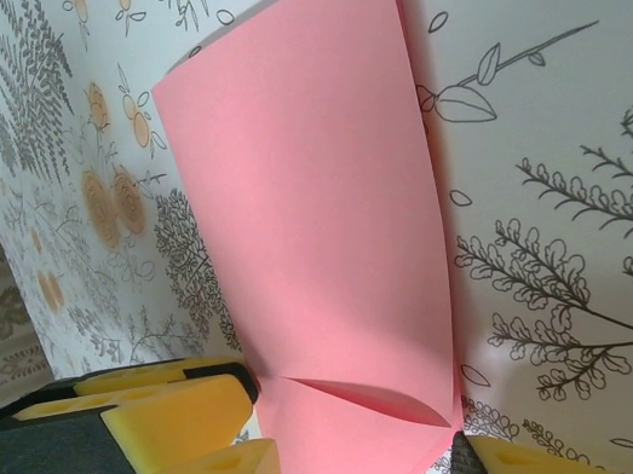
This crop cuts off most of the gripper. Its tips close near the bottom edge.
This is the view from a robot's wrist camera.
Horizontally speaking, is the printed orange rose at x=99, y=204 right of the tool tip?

No.

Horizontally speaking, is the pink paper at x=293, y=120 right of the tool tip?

No.

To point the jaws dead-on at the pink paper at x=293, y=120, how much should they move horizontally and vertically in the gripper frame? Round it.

2 centimeters left, 6 centimeters up.

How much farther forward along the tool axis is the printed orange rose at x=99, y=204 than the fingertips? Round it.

15 centimeters.

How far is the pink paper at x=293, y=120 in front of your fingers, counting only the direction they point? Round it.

5 centimeters.

